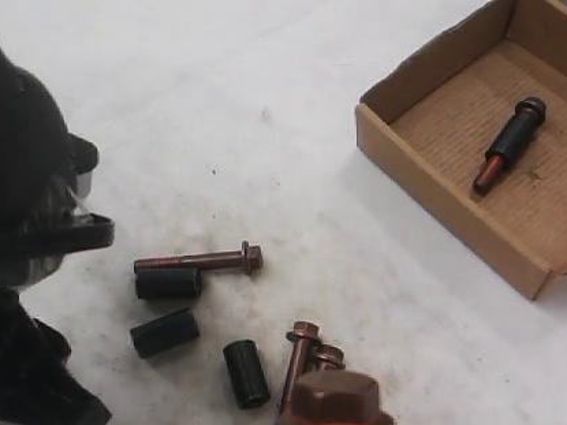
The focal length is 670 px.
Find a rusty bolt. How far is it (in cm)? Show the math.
Pixel: (332, 410)
Edge pixels: (287, 408), (380, 408)
Span in the image = 380 - 287 = 93 px
Physical span ≈ 1.6 cm
Distance from the camera = focal length × physical span / span in the image = 670 × 1.6 / 93 = 11.5 cm
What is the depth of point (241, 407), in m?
0.357
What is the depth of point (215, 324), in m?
0.383
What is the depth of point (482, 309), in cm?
38.8
